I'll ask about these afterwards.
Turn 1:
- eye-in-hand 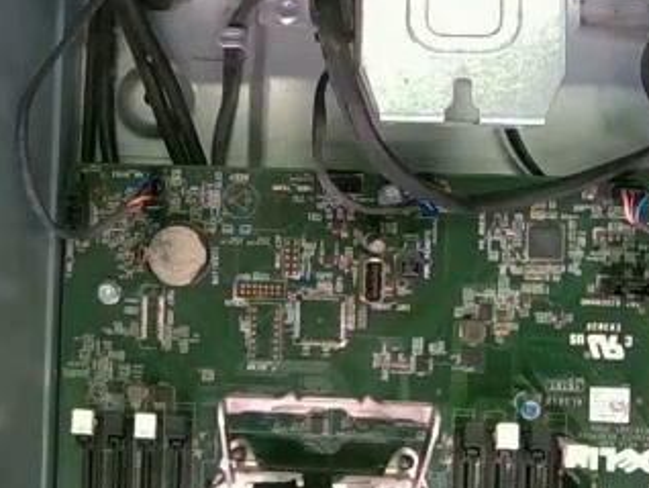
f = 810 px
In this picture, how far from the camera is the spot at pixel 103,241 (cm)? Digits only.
27.4
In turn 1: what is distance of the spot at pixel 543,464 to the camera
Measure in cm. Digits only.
27.4
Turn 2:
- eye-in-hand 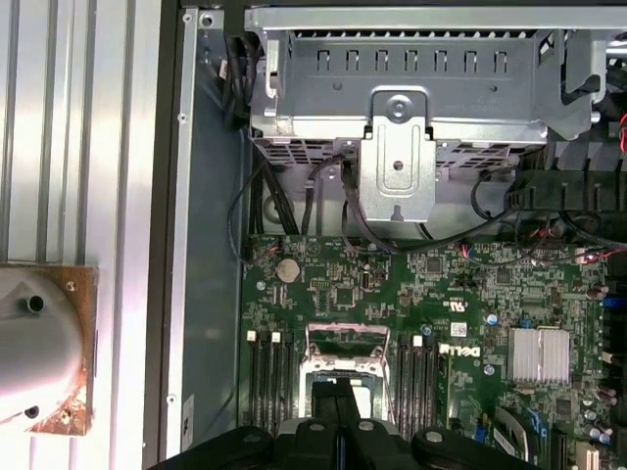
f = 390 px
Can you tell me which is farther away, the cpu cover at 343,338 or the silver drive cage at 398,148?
cpu cover
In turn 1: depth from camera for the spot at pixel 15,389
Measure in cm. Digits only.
23.9
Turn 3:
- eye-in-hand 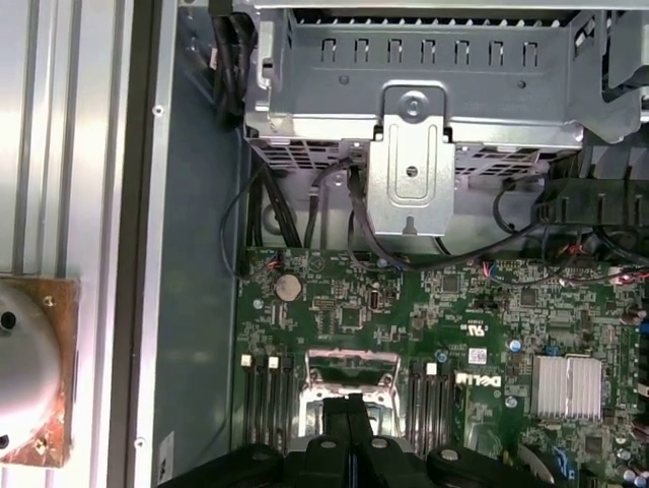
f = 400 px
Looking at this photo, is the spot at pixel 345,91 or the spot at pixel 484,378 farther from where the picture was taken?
spot at pixel 484,378
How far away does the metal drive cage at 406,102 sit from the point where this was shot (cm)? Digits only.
22.8
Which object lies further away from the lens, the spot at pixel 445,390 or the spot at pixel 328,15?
spot at pixel 445,390
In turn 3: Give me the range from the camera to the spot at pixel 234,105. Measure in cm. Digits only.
23.2
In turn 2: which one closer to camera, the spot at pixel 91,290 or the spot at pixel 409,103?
spot at pixel 409,103
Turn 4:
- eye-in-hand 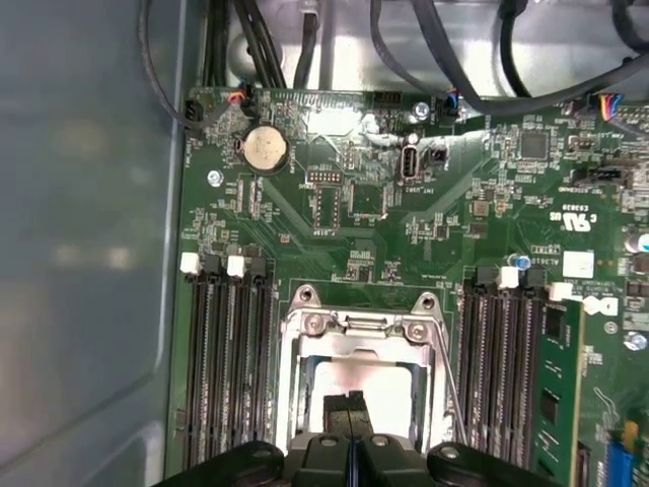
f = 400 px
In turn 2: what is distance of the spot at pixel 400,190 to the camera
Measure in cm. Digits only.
25.0
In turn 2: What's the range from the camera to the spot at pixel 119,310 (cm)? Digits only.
36.6
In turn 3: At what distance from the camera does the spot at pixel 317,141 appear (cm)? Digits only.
23.8
